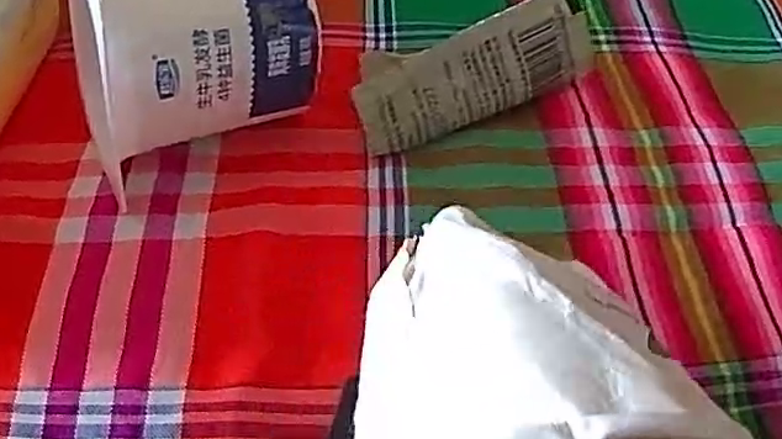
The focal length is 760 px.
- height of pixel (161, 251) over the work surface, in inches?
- about 0.0 inches
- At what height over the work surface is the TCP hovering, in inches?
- about 1.1 inches
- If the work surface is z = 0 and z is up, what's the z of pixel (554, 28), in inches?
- about 0.9 inches
